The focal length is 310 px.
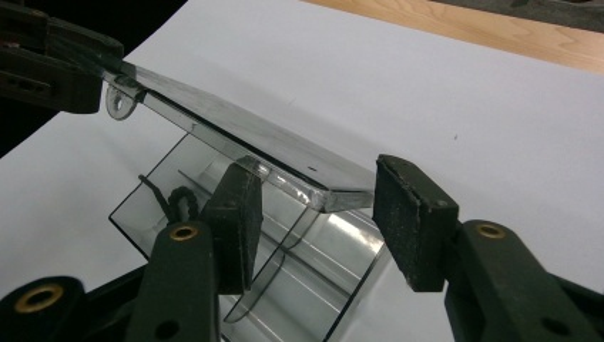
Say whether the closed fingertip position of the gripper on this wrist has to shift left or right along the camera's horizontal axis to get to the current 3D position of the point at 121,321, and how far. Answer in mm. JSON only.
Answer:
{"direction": "left", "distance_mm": 41}

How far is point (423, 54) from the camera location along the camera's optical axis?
299 millimetres

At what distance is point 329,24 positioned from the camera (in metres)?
0.35

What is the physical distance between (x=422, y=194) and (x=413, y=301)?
0.15 metres

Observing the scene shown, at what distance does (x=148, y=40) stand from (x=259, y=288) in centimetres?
39.0

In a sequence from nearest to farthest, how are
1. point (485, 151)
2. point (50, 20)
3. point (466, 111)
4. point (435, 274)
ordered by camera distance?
point (435, 274)
point (50, 20)
point (485, 151)
point (466, 111)

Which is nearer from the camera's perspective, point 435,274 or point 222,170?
point 435,274

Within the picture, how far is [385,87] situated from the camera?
0.29 meters

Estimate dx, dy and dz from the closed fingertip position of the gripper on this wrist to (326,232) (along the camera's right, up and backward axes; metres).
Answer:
(0.010, -0.039, -0.116)

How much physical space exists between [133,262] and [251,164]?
22.5 cm

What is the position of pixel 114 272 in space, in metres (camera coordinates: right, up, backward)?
(-0.156, -0.085, -0.256)

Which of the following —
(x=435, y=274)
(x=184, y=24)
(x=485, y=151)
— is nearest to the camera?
(x=435, y=274)

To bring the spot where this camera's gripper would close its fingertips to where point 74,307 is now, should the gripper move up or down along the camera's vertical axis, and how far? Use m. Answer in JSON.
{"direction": "down", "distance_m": 0.017}

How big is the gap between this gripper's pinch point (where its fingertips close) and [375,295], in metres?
0.12

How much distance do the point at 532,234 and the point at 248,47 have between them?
330 millimetres

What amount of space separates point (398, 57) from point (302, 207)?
0.590 feet

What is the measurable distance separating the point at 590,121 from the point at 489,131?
0.07m

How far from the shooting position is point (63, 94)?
5.82 inches

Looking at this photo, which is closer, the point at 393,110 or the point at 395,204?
the point at 395,204

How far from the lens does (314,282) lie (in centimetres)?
21.3

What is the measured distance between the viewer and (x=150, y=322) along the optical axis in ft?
0.15

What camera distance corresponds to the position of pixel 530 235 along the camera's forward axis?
0.20m

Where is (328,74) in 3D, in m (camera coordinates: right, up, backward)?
(0.027, 0.097, -0.314)

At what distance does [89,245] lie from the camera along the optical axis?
27.7cm

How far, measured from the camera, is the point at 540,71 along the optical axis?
25.9cm

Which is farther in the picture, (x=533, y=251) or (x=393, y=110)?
(x=393, y=110)

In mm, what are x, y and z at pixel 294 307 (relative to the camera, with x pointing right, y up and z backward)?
(-5, -92, -208)
